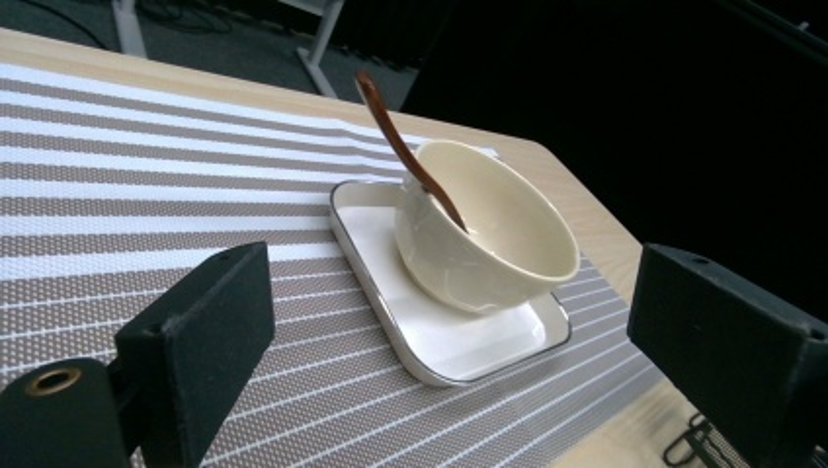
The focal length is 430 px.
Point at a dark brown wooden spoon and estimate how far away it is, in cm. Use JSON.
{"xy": [370, 92], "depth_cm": 16.8}
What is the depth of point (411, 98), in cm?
163.1
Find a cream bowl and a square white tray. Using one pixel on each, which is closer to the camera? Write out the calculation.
Cream bowl: at (487, 268), depth ≈ 22.0 cm
Square white tray: at (455, 346), depth ≈ 25.2 cm
Comparison: 22.0 < 25.2
Closer: cream bowl
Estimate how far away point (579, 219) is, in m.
0.51
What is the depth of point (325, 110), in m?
0.38
